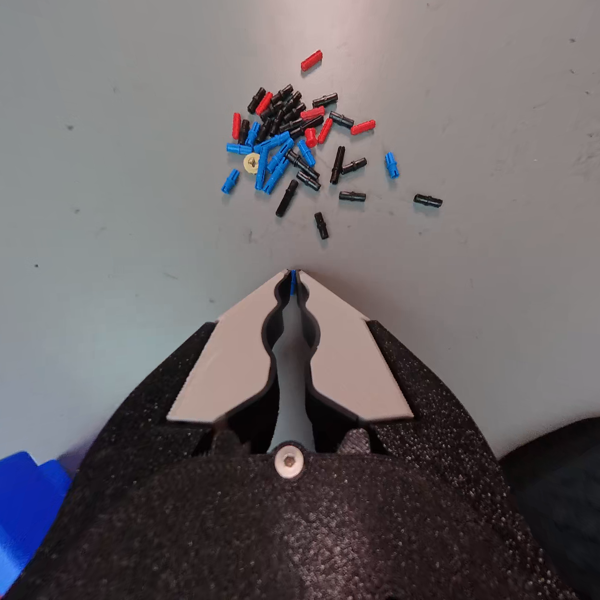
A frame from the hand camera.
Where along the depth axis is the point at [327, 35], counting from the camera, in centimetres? 16.5 cm
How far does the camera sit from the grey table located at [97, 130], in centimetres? 16.4 cm
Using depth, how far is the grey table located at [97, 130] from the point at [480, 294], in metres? 0.266 m
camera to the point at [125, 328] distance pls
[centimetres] 15.7 cm
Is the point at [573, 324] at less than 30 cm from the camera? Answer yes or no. yes
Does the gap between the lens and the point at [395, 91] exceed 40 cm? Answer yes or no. no
